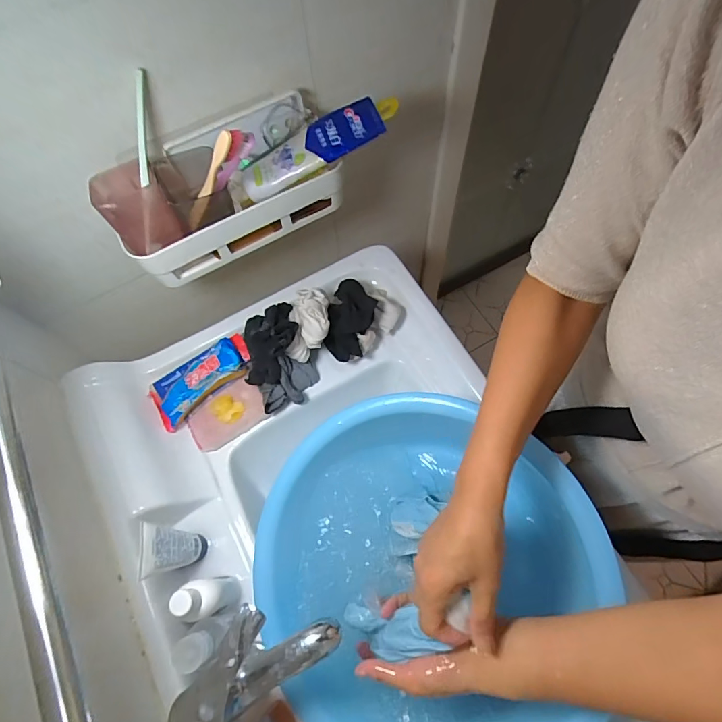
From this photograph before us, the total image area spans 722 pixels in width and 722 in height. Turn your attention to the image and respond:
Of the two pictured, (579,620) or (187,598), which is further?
(187,598)

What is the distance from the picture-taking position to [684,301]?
234mm

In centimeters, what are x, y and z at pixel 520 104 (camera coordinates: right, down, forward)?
(36.3, -58.3, 98.1)

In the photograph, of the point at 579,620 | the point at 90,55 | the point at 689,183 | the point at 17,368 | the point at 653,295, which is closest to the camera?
the point at 689,183

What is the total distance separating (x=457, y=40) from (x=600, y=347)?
42.3 centimetres

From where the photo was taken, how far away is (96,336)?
629 mm

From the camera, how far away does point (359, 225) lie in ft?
2.487

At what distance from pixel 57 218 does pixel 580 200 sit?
20.99 inches

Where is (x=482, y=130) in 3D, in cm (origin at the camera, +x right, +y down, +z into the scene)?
(27.7, -52.7, 98.5)

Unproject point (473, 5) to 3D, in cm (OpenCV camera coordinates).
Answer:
(13.5, -42.6, 51.7)

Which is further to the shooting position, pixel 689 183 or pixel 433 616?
pixel 433 616

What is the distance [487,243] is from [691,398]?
4.007 ft

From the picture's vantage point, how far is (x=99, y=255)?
0.550 m

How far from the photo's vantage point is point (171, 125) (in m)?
0.459

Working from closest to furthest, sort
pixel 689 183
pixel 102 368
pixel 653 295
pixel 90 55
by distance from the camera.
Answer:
pixel 689 183 → pixel 653 295 → pixel 90 55 → pixel 102 368

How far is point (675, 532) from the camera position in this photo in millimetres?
475

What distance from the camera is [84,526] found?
18.01 inches

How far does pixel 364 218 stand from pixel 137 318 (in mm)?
400

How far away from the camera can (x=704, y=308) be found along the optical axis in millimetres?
225

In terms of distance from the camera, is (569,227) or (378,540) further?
(378,540)

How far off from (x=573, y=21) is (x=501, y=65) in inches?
6.50

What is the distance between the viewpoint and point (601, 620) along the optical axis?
0.337 metres

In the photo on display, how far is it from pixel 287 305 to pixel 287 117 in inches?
9.06
